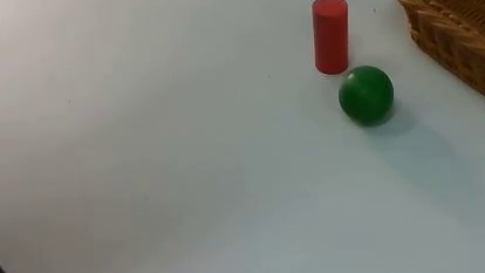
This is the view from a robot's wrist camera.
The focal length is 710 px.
In which direction, right or left, would the ball travel across the frame if it were brought toward the middle? Format: JSON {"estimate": "left"}
Want the ball farther from the image centre? Push it from which side, right or left? Format: JSON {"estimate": "left"}
If the screen darkens row by row starting at the bottom, which of the cylinder at (x=328, y=9) or the ball goes dark first? Format: JSON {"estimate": "the ball"}
Which way, left or right, should the robot turn its wrist to bring the cylinder at (x=328, y=9) to the middle of the picture? Format: JSON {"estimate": "right"}
If a banner gradually covered the image from the top down, which of the ball or the cylinder at (x=328, y=9) would be hidden first? Format: JSON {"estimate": "the cylinder"}
